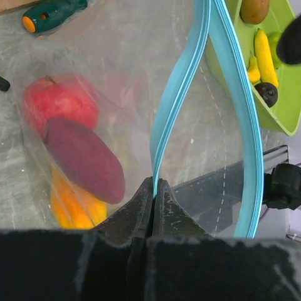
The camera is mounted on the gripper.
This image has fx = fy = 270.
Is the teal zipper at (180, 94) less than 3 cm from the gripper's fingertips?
no
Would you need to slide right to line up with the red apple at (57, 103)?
no
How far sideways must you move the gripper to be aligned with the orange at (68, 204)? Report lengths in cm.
left: 10.5
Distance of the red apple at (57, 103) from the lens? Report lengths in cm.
27.6
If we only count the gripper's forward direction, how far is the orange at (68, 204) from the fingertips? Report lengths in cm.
6.1
